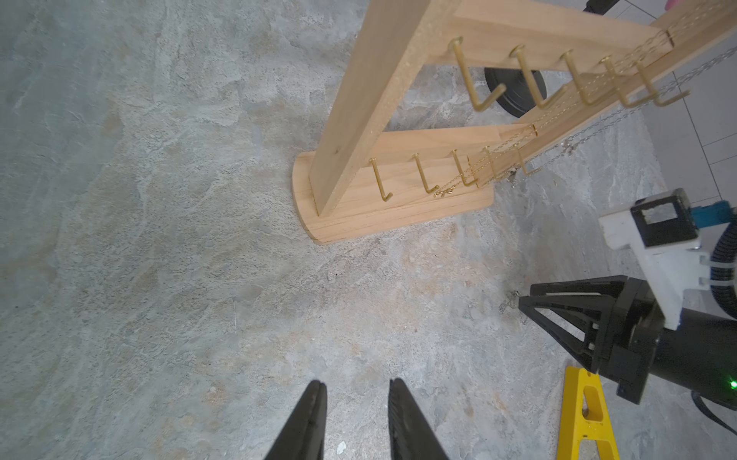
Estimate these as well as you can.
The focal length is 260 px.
[request] Tell me how far it is between the surface at (411, 111) and the surface at (166, 309).
[A] 69.7 cm
[B] 14.6 cm
[C] 31.8 cm
[D] 6.7 cm
[reply] [C] 31.8 cm
[request] how far the surface at (272, 33) from the surface at (489, 290)
[A] 16.6 cm
[B] 36.4 cm
[reply] [B] 36.4 cm
[request] Who's farther from the camera here, the surface at (166, 309) or the surface at (489, 290)?
[A] the surface at (489, 290)
[B] the surface at (166, 309)
[reply] [A] the surface at (489, 290)
[request] I need to know if the surface at (411, 111) is closer than 40 cm to the camera.
[A] Yes
[B] No
[reply] [A] Yes
[request] How far from the camera would you say the surface at (486, 194) is?
[A] 7.7 cm
[B] 31.9 cm
[C] 3.8 cm
[D] 15.7 cm
[reply] [B] 31.9 cm
[request] Depth of the surface at (272, 33) from the viewer?
[A] 114.9 cm
[B] 56.7 cm
[C] 233.0 cm
[D] 27.9 cm
[reply] [D] 27.9 cm
[request] Find the distance between the surface at (119, 225) and the camera.
[A] 46.6 cm
[B] 19.6 cm
[C] 30.2 cm
[D] 71.9 cm
[reply] [B] 19.6 cm
[request] Checking: how far is the surface at (83, 226) from my camera right now?
[A] 18.8 cm
[B] 9.0 cm
[C] 2.1 cm
[D] 4.3 cm
[reply] [A] 18.8 cm
